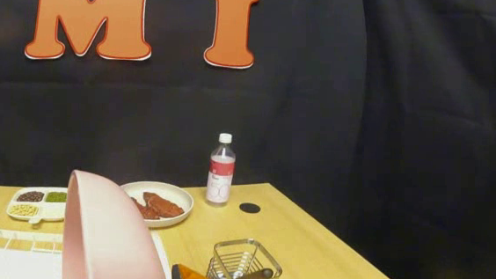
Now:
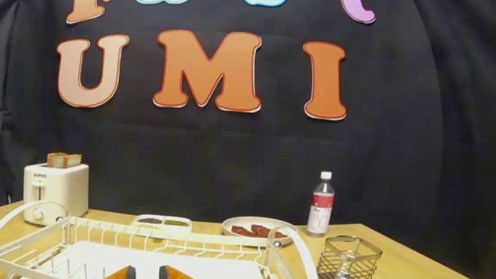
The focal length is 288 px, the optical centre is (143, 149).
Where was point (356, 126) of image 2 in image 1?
[265, 75]
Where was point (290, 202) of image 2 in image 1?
[187, 161]
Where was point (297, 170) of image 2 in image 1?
[194, 124]
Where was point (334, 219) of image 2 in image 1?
[237, 182]
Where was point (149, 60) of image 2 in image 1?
[20, 7]
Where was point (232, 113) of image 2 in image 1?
[117, 63]
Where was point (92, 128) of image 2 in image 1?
out of view
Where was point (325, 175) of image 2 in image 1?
[225, 138]
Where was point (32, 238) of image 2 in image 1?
out of view
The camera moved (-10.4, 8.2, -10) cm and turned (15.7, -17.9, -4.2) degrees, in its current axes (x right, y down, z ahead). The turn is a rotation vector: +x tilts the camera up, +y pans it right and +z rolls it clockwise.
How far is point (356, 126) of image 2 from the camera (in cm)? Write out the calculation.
Match in image 1: (265, 75)
Lens distortion: too large to triangulate
Depth by eye ≈ 77.0 cm
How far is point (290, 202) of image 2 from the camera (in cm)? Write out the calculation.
Match in image 1: (187, 161)
Lens distortion: too large to triangulate
Depth by eye ≈ 82.2 cm
